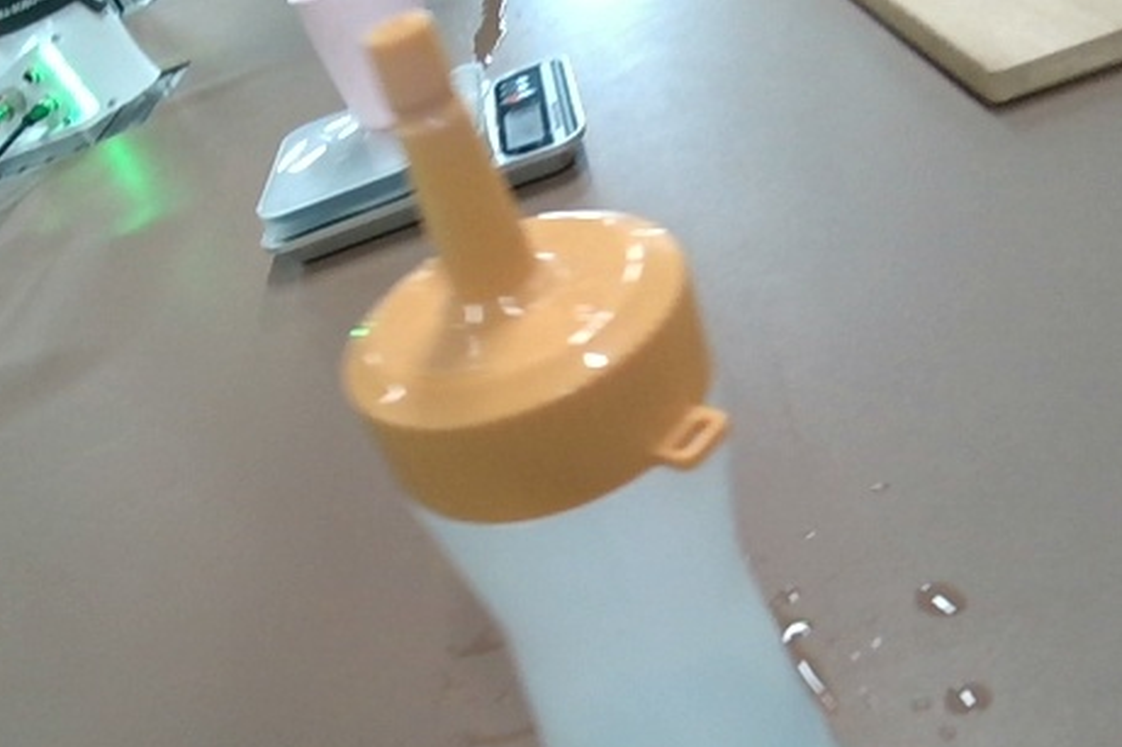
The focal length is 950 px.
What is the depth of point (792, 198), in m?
0.435
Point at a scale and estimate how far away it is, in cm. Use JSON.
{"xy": [334, 195], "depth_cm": 53.8}
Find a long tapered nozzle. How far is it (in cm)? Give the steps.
Location: (458, 186)
Edges: (392, 20), (502, 296)
Apparent size = √((502 - 392)² + (296 - 20)²) = 297 px
Physical size ≈ 3.6 cm
Depth = focal length × physical size / apparent size = 950 × 3.6 / 297 = 11.5 cm
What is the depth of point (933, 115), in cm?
44.4
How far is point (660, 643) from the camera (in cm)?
15.1
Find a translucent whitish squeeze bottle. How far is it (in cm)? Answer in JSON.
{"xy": [529, 378], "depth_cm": 12.0}
